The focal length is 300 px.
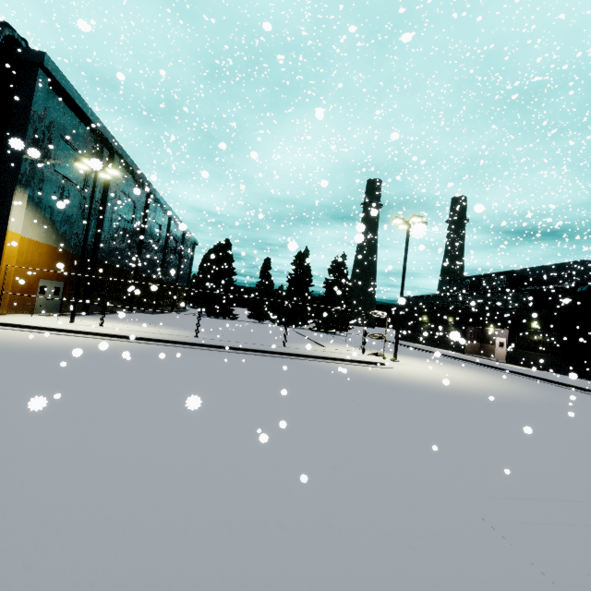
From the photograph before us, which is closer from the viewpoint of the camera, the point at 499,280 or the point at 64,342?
the point at 64,342

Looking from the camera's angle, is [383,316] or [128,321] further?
[128,321]

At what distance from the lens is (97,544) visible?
2955 mm

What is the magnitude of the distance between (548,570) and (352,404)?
5.86 metres

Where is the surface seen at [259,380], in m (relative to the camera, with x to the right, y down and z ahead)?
(-1.27, 3.06, 10.57)

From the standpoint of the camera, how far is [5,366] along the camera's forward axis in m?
8.53

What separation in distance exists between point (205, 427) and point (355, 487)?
3.16m

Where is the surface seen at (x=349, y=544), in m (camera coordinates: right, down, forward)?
(0.62, 2.83, 3.37)

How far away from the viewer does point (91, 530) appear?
312 centimetres

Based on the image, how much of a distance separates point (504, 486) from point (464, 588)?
117 inches

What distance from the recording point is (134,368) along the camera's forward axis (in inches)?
396

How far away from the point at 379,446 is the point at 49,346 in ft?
42.5

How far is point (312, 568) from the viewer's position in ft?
9.79

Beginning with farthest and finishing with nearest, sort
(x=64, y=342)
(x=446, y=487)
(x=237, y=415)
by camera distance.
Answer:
(x=64, y=342)
(x=237, y=415)
(x=446, y=487)

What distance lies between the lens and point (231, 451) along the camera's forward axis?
5.19 metres

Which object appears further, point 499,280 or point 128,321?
point 499,280

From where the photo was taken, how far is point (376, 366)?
56.8 ft

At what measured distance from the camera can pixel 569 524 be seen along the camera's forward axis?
4309mm

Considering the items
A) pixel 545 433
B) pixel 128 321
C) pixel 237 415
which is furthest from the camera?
pixel 128 321

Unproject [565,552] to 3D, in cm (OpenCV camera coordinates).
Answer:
(337, 321, 369)

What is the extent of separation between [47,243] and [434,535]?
88.3 feet

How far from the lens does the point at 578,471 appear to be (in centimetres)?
620

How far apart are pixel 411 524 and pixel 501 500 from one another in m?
1.97
